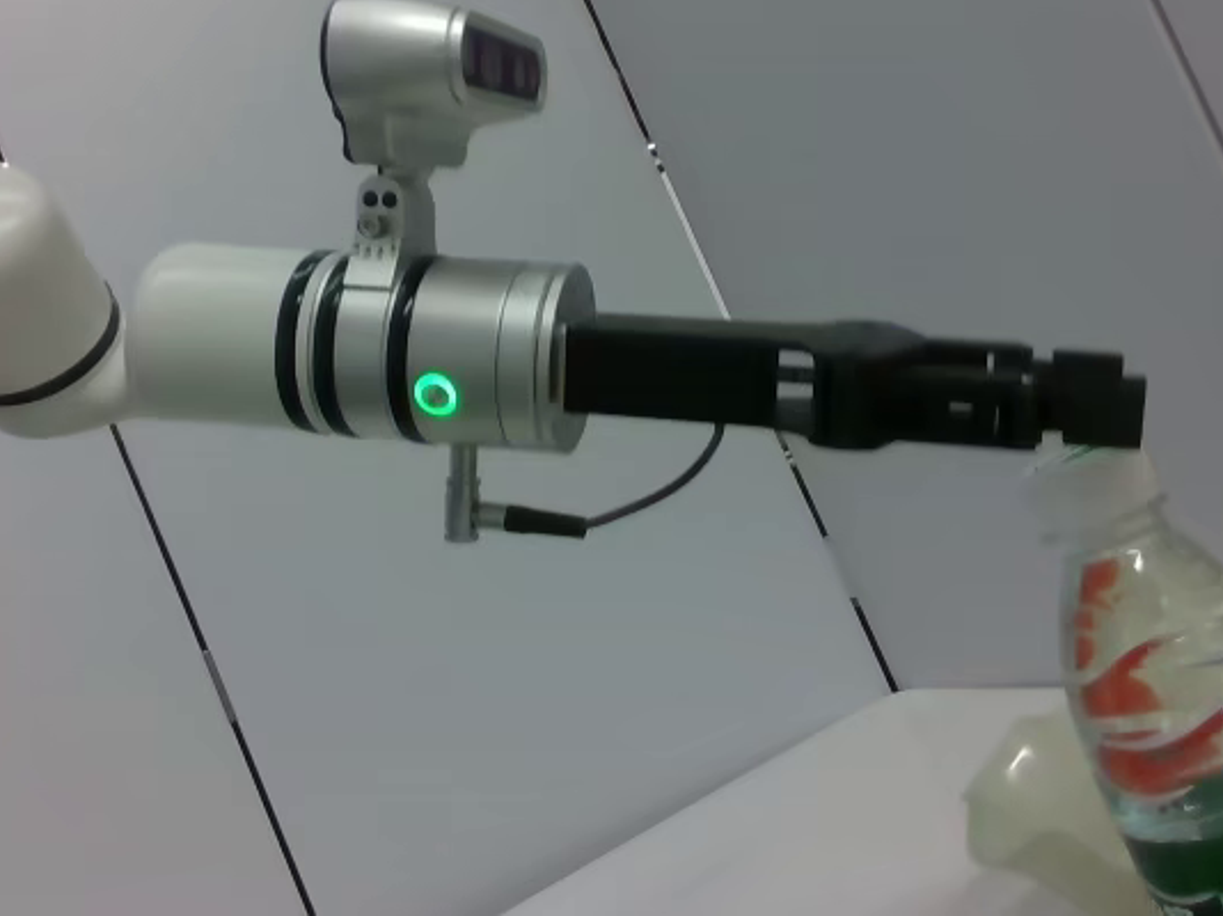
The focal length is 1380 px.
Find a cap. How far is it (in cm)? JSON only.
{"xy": [1077, 486], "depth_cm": 35.6}
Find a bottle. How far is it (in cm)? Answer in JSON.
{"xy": [1157, 646], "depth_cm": 34.8}
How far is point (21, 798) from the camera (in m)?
0.785
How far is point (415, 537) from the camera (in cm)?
86.8
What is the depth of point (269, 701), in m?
0.830
